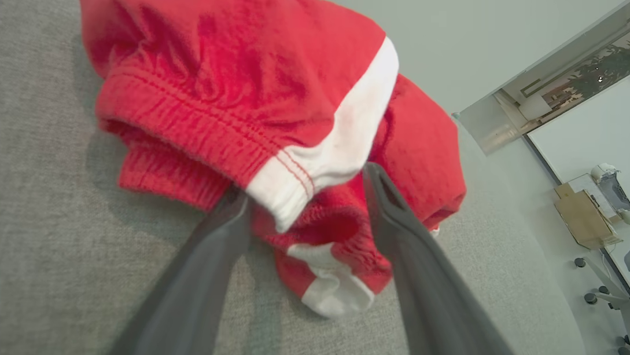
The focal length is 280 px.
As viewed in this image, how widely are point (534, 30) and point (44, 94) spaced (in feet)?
3.794

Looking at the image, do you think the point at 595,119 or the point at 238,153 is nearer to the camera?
the point at 238,153

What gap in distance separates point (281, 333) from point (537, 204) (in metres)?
2.823

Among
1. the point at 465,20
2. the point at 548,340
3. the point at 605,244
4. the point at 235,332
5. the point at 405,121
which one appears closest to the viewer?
the point at 235,332

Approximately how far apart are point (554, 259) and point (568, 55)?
2.848 metres

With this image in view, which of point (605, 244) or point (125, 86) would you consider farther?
point (605, 244)

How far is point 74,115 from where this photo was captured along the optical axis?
0.362 feet

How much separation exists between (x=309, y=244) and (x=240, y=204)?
0.156 ft

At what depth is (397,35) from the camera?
2.418ft

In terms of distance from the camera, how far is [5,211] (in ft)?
0.278

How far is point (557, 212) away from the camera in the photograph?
262.7 centimetres

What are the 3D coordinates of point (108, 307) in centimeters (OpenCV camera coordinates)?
(-6.9, 4.4, 9.3)

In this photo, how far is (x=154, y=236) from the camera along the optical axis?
111mm

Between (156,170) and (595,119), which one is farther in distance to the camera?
(595,119)

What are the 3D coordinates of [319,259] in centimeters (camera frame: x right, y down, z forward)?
(0.2, 3.4, 12.0)

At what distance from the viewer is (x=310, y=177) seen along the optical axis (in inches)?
3.70

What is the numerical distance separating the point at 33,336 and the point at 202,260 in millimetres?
63

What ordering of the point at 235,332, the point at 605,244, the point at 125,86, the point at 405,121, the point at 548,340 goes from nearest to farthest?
1. the point at 125,86
2. the point at 235,332
3. the point at 405,121
4. the point at 548,340
5. the point at 605,244

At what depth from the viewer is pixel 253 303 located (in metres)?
0.126

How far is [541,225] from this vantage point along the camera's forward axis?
2.061 meters

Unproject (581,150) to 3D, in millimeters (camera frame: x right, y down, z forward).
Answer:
(2865, -291, 3038)

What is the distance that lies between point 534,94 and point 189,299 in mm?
4583

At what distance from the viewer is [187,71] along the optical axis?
0.084 m
